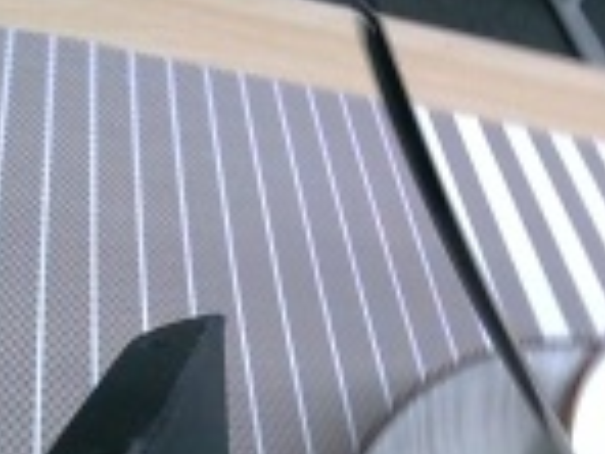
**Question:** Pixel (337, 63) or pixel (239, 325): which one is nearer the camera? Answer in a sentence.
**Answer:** That's pixel (239, 325).

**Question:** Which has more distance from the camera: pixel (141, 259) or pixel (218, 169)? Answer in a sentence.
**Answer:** Pixel (218, 169) is the farther one.

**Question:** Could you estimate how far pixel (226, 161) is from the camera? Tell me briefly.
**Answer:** Close to 29.1 cm.

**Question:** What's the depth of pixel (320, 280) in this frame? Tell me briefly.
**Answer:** Around 26.4 cm.

